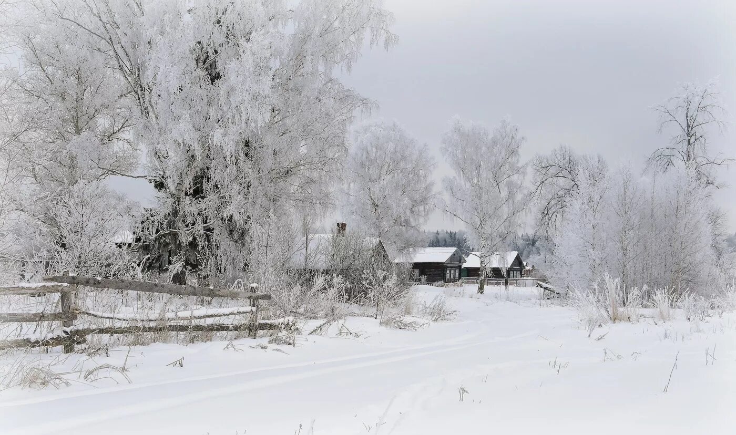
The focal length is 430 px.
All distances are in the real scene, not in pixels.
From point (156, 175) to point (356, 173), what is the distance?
1646 cm

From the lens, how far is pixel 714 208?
19.6 m

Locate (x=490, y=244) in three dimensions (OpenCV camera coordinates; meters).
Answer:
(7.14, 1.55, 25.16)

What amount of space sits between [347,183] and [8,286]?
12.1 metres

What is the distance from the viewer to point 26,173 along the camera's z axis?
1237 centimetres

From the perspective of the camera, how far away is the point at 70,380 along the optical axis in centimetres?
379

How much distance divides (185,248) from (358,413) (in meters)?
10.8

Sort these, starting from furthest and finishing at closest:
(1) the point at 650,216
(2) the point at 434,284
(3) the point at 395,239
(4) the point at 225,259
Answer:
(2) the point at 434,284
(3) the point at 395,239
(1) the point at 650,216
(4) the point at 225,259

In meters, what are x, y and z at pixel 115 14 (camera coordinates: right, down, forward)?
(-7.55, -6.07, 12.87)

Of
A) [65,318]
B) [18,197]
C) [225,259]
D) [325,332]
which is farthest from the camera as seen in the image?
[225,259]

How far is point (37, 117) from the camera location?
916 cm

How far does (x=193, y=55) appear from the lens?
485 inches

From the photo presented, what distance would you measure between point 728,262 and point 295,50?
24.2 m

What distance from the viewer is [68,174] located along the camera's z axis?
521 inches

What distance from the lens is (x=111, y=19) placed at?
1263 centimetres

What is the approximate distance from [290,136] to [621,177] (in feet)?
47.1

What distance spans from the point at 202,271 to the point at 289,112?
5.29 metres

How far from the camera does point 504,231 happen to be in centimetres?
2505

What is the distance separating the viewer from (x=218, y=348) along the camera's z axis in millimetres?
5395

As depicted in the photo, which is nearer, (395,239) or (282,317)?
(282,317)

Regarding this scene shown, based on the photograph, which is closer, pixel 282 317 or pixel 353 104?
pixel 282 317

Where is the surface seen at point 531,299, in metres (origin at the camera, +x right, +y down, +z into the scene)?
(8.21, 4.10, 21.59)

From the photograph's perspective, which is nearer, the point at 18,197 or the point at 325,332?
the point at 325,332
